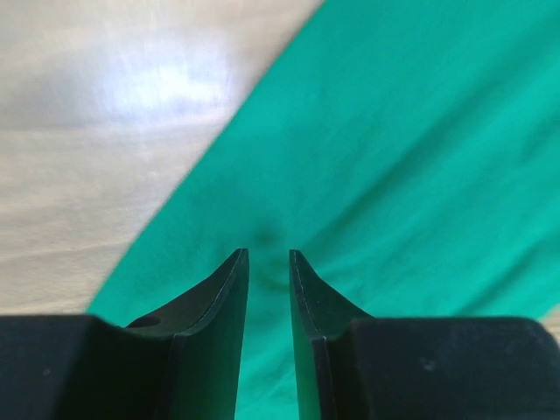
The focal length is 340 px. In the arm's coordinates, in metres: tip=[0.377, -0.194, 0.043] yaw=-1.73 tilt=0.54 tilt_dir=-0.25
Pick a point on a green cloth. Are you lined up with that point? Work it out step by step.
Green cloth: at (391, 152)
Spot straight below the gripper: (267, 238)
Error right in the picture ≈ 0.058 m
Error up in the picture ≈ 0.041 m
Picture right, in the arm's axes = (cos(yaw), sin(yaw)) = (cos(-1.73), sin(-1.73)) = (-0.159, -0.987)
Picture up, in the arm's axes = (-sin(yaw), cos(yaw)) = (0.987, -0.159)
Move = error right × picture right + error up × picture up = 0.058 × (-0.159, -0.987) + 0.041 × (0.987, -0.159) = (0.031, -0.064) m
Goal = tip + move = (0.377, -0.194) + (0.031, -0.064) = (0.408, -0.258) m
Distance to move = √(0.031² + (-0.064)²) = 0.071 m
Lined up (within 0.02 m)? 0.071 ≥ 0.02, so no
